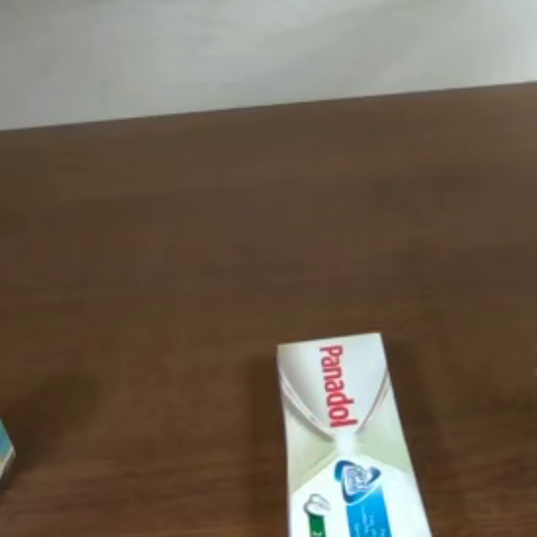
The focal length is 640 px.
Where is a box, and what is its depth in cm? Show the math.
Pixel: (351, 475)
Opposite edges: (287, 441), (402, 434)
Apparent size = √((402 - 287)² + (441 - 434)²) = 115 px
Real size ≈ 4.6 cm
Distance = focal length · real size / apparent size = 640 · 4.6 / 115 = 25.6 cm
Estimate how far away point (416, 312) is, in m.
0.355
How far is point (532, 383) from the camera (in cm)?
30.6
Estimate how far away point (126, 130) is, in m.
0.587
